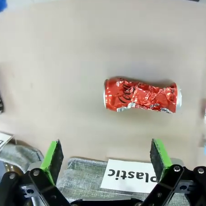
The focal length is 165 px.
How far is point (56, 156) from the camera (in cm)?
12.2
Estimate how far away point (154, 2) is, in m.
0.26
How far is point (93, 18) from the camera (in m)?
0.29
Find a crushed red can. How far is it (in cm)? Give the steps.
Position in the image: (141, 95)
Edges: (103, 93), (181, 95)
Size in pixels = √((181 - 103)² + (95 - 93)²) = 78 px
Real size ≈ 12.2 cm
Depth = focal length · real size / size in pixels = 165 · 12.2 / 78 = 25.8 cm
